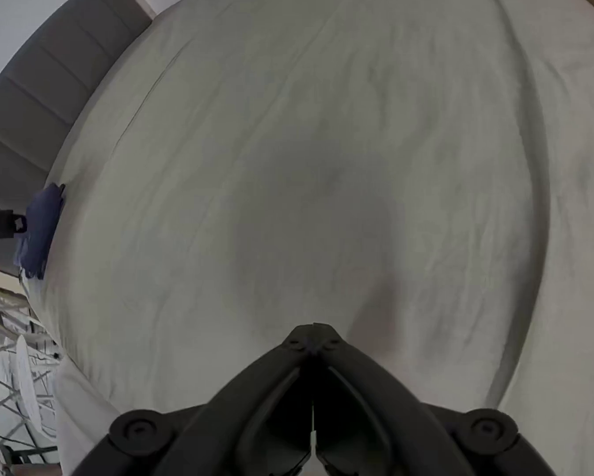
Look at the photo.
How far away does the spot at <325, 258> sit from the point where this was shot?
The range from the camera to the spot at <325, 258> is 14.7 centimeters.
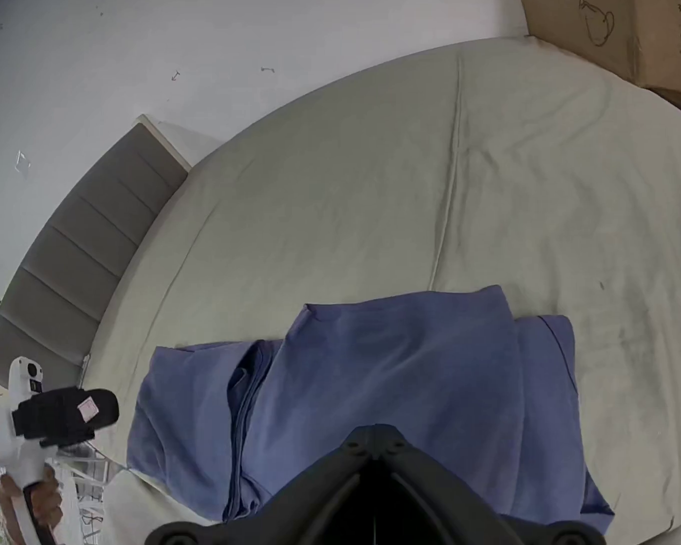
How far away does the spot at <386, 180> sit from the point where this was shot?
The range from the camera to the spot at <386, 180> is 33.2 centimeters.
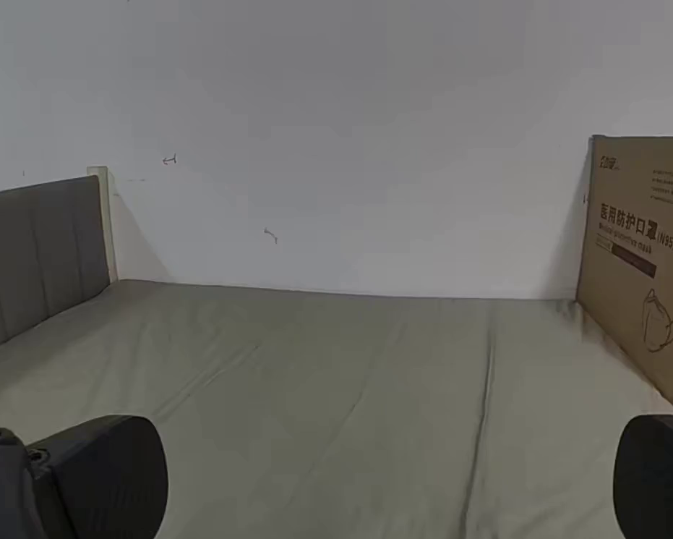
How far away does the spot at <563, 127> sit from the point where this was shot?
The range from the camera to the spot at <563, 127> is 98.5 centimeters.
